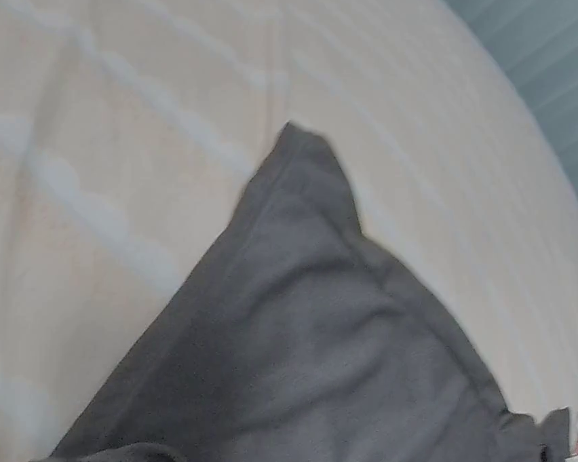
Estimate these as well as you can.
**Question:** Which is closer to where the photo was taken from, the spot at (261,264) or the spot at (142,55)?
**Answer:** The spot at (261,264).

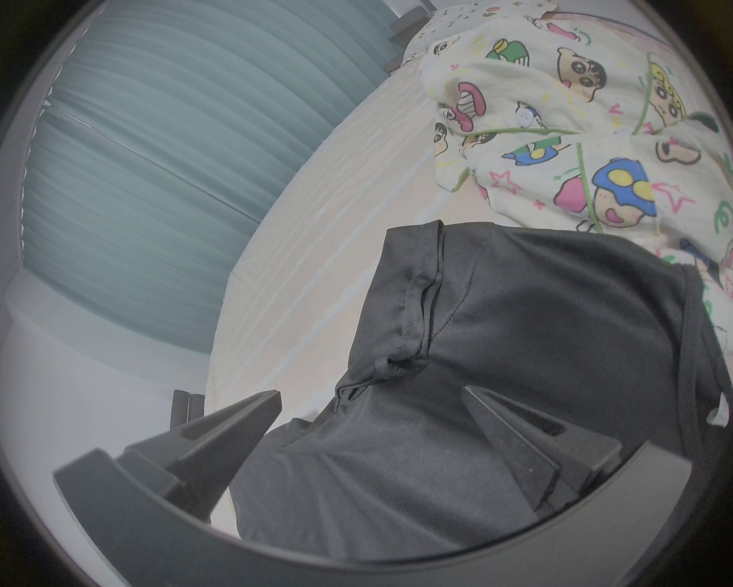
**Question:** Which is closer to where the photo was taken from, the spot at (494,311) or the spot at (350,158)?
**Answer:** The spot at (494,311).

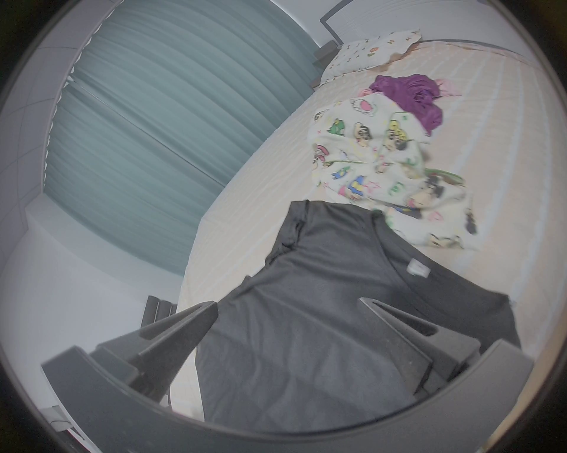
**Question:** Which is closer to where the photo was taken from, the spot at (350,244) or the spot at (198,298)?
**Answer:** The spot at (350,244).

